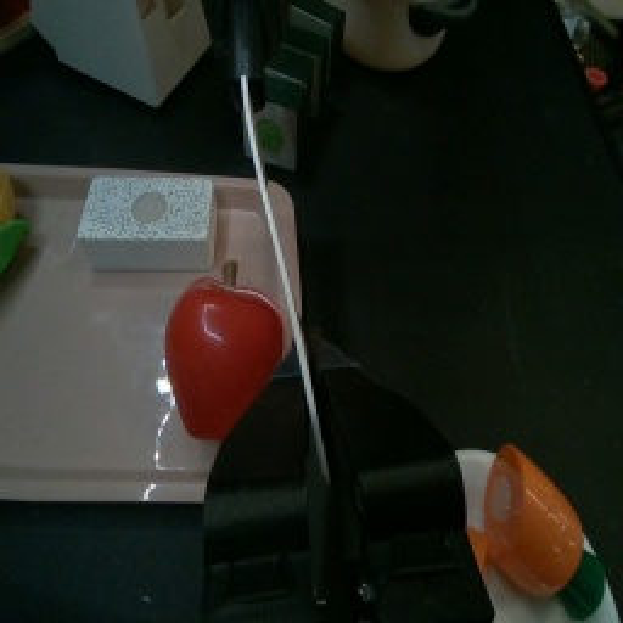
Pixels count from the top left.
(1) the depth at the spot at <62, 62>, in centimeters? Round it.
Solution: 30 cm
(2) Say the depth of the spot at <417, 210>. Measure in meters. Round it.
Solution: 0.27 m
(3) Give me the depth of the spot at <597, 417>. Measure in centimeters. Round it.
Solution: 22 cm
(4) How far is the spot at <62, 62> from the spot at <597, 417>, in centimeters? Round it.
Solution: 43 cm
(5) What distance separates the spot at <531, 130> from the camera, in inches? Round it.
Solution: 12 in
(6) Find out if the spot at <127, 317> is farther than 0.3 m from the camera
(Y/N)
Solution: N
